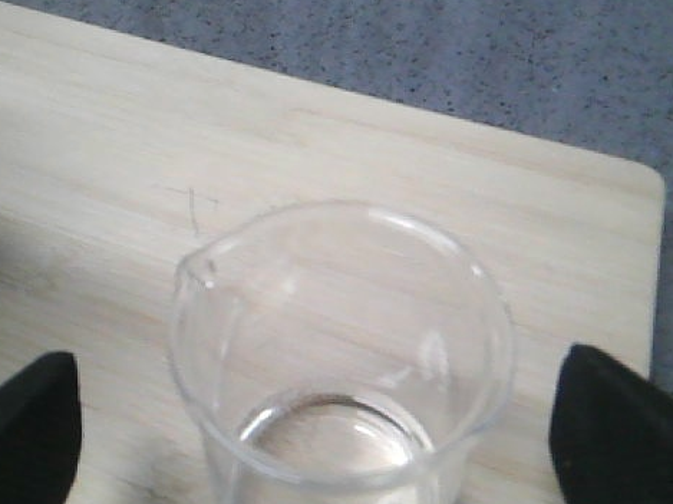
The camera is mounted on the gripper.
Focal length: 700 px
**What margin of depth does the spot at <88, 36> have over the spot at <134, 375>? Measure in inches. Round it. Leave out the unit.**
4

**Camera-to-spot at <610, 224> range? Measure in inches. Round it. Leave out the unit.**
8

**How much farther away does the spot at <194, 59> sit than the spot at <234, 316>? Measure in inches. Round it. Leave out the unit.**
4

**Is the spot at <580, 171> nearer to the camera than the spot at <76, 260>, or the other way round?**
spot at <76, 260>

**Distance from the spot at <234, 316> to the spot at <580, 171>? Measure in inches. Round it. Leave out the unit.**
5

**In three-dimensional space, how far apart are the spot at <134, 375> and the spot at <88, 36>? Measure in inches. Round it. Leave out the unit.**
6

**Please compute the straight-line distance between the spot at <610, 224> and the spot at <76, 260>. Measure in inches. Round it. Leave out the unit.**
6

